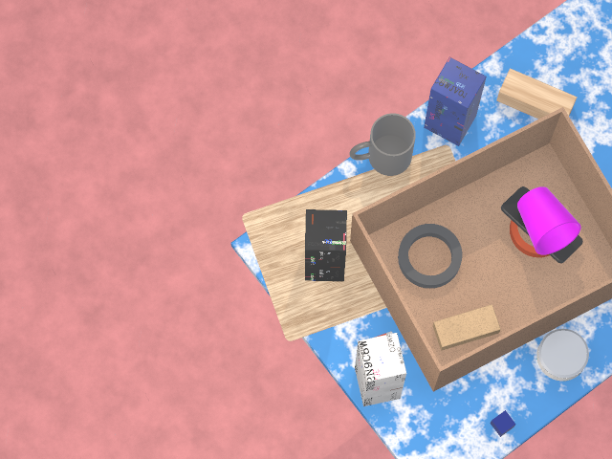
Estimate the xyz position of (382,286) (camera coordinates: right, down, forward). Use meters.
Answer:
(0.128, 0.096, 3.194)

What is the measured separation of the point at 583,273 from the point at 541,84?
33.8 cm

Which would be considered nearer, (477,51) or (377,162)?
(377,162)

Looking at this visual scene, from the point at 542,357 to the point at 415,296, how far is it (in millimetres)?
241

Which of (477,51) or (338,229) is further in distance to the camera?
(477,51)

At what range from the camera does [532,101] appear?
3.304 meters

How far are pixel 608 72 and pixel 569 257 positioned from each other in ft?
1.158

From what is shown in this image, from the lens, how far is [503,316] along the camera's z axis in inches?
127.84

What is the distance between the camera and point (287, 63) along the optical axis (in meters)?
4.252

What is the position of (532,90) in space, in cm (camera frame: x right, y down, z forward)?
(39.5, -24.3, 331.0)

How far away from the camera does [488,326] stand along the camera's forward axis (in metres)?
3.211

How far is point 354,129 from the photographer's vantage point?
13.808 ft

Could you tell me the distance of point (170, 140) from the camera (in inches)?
165.44

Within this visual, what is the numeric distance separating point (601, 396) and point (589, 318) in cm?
83.2

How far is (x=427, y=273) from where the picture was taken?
3.268 m

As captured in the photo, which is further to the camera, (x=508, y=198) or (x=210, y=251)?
(x=210, y=251)

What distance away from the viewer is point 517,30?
4.273 meters
